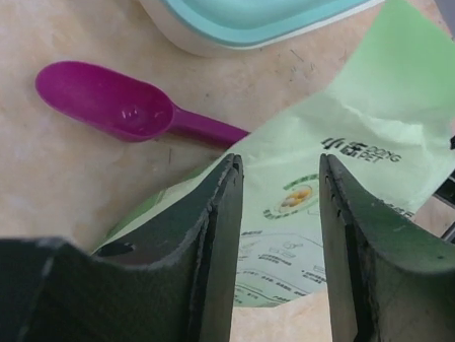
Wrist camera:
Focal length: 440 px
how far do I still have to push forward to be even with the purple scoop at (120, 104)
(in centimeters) Around 19.2 centimeters.
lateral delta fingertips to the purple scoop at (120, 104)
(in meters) Left: 0.154 meters.
